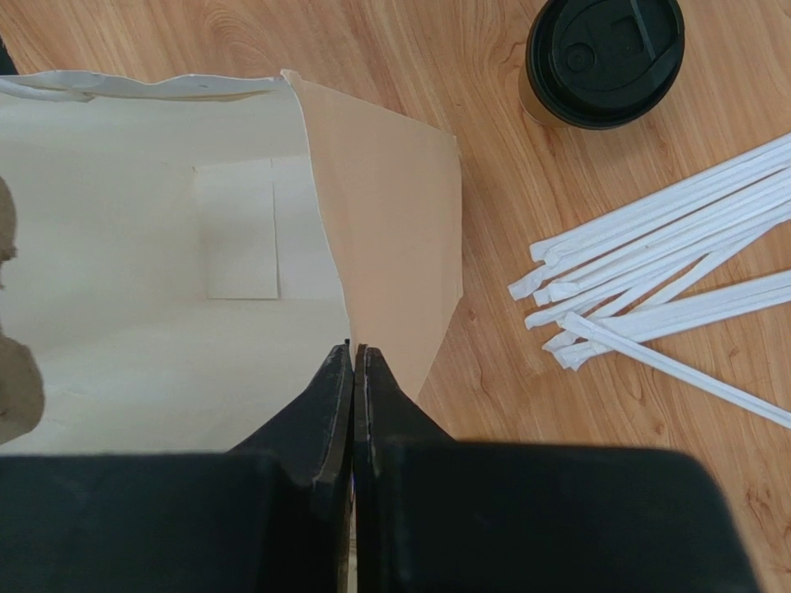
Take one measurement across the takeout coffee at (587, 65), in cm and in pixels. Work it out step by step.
Actual size ≈ 8.5 cm
Opposite edges: (525, 65), (681, 65)
Size in the image = 681 − 525 = 156 px
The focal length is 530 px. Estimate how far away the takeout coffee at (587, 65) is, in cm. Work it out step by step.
Depth = focal length × actual size ÷ size in the image = 530 × 8.5 ÷ 156 = 28.9 cm
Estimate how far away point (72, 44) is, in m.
0.419
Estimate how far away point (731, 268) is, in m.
0.413
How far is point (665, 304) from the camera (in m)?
0.416
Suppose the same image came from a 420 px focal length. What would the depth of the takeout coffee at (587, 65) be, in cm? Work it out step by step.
Depth = focal length × actual size ÷ size in the image = 420 × 8.5 ÷ 156 = 22.9 cm
